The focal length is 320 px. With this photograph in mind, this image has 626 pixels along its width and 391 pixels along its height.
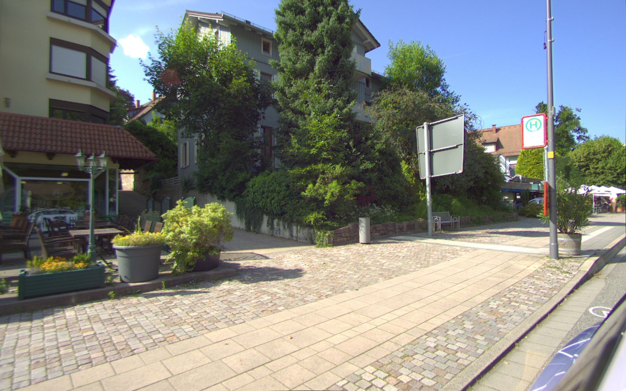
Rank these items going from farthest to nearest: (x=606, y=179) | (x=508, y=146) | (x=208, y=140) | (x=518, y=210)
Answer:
(x=508, y=146), (x=606, y=179), (x=518, y=210), (x=208, y=140)

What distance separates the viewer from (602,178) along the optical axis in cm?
4690

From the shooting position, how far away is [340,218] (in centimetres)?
1123

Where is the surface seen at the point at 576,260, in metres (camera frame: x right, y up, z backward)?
(5.81, -1.44, -7.01)

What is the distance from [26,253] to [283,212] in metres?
7.21

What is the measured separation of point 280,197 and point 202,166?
6.40 m

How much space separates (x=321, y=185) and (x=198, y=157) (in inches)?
310

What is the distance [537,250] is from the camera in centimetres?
829

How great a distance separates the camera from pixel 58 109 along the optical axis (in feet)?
48.5

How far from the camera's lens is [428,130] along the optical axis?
1220 cm

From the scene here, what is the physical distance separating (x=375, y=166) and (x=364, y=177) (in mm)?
836

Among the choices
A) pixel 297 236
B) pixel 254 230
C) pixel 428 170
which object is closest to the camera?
pixel 297 236

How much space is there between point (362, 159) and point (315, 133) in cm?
324

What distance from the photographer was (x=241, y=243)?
10.2 meters

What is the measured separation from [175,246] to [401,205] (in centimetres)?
1147

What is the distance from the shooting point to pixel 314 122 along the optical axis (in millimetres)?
10664

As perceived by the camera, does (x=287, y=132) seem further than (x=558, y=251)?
Yes

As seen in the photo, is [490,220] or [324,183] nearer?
[324,183]

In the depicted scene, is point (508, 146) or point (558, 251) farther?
point (508, 146)

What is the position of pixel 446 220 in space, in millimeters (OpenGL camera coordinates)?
(5921, -1172, -13913)

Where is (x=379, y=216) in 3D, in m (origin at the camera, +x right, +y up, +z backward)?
(2.67, -0.90, -12.28)

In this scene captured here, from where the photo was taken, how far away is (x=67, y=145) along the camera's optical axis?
478 inches

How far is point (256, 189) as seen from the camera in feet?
39.4
